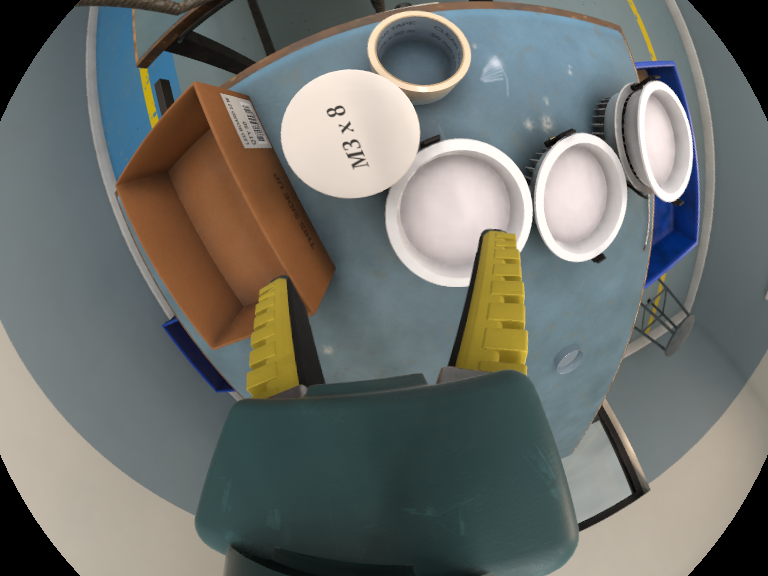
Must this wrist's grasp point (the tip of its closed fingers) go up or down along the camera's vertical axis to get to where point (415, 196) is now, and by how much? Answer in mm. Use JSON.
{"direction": "up", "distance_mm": 81}

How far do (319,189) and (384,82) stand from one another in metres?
0.08

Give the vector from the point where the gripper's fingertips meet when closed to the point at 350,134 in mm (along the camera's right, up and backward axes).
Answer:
(-21, 86, 6)

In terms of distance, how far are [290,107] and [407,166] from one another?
3.33 inches

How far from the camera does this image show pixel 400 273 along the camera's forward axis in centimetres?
31.5

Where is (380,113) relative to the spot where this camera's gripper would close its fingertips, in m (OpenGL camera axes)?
(-0.003, 0.095, 0.015)

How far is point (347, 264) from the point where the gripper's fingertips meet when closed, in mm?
179

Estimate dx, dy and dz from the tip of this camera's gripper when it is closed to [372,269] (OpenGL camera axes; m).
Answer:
(-0.015, 0.015, -0.174)

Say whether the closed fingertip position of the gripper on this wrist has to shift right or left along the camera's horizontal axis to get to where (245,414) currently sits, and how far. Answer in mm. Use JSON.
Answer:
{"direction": "left", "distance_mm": 35}

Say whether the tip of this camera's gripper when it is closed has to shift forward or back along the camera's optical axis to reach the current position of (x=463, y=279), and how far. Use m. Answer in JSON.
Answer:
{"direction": "forward", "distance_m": 0.107}

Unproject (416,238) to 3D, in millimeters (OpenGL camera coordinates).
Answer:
(33, 51, -255)

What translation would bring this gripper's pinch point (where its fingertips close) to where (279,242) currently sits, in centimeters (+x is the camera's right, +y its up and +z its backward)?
(-9.2, 3.2, -6.5)

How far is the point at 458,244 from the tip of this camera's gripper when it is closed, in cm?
14.5

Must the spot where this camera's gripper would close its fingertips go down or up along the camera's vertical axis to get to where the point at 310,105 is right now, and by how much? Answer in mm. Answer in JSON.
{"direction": "up", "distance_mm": 101}

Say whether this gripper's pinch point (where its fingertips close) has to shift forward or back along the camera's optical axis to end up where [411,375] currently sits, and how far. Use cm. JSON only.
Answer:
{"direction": "back", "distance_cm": 8.2}

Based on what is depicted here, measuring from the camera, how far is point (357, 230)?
290 mm

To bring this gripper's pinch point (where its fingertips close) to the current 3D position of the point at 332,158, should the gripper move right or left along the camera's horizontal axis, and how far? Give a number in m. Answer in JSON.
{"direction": "left", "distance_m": 0.034}

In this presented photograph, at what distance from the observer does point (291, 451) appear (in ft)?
0.14

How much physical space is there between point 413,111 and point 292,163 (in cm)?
8.5

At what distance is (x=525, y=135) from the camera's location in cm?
22.2
